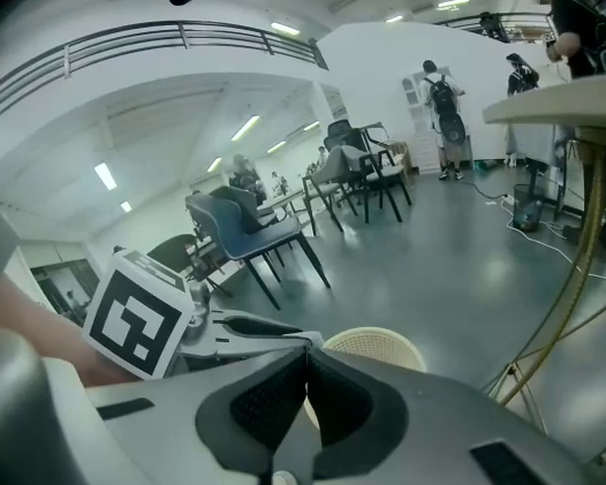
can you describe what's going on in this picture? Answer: it's a wide, fisheye view of a bright indoor room with white walls, a dark greenish floor and a railing up above. a gripper with dark fingertips fills the bottom of the view, with a black and white square marker beside it. there are chairs in the middle and a few people standing around in the background.
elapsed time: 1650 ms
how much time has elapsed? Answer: 1650 ms have elapsed.
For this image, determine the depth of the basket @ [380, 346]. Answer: ~0.40 meters
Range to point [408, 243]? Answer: ~1.16 meters
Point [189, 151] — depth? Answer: ~3.75 meters
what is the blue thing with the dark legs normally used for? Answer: sitting on
